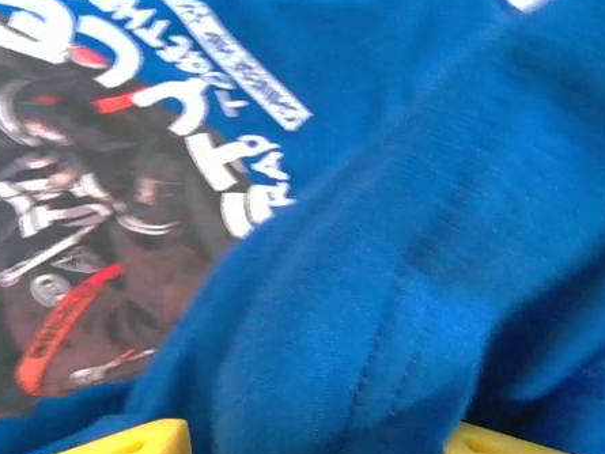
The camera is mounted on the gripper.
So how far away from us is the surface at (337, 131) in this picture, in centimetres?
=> 24.3 centimetres
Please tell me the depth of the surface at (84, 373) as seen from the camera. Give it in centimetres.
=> 17.0 centimetres
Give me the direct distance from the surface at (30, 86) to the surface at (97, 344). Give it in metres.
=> 0.107 metres
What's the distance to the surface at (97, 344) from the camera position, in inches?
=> 6.9 inches
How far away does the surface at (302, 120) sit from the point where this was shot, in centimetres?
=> 24.3 centimetres
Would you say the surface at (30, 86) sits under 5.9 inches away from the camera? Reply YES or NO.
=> NO
